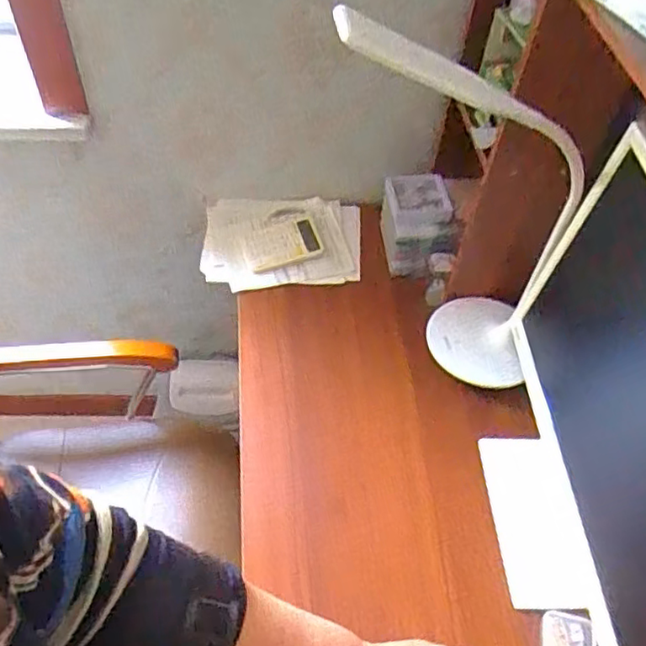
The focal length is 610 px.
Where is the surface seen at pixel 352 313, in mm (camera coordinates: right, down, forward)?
(45, -12, 995)

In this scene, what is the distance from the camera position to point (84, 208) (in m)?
1.161

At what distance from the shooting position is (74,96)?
966mm

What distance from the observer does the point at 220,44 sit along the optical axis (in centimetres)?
96.5

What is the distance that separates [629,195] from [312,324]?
48.7cm

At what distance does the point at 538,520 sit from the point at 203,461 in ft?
1.801

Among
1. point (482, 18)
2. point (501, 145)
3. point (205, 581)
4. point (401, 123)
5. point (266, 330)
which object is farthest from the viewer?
point (401, 123)

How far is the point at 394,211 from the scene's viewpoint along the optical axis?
3.373 ft

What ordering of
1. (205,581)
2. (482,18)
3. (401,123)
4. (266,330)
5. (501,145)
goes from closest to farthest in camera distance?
(205,581)
(501,145)
(482,18)
(266,330)
(401,123)

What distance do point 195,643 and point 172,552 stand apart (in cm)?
5.8

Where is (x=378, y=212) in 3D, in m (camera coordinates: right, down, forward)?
(0.094, -0.187, 1.081)

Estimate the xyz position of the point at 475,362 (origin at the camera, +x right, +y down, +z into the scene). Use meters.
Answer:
(0.218, 0.060, 0.892)

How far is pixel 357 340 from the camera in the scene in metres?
0.969

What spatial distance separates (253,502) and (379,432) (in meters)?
0.199

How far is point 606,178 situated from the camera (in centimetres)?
67.4

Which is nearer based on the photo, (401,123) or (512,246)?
(512,246)

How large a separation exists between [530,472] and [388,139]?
0.651 m

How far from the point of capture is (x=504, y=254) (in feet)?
3.005

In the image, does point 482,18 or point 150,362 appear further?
point 150,362

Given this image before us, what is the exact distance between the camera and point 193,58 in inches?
38.57

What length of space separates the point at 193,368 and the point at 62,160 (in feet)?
1.762

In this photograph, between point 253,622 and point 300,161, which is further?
point 300,161

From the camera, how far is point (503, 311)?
93.8 centimetres
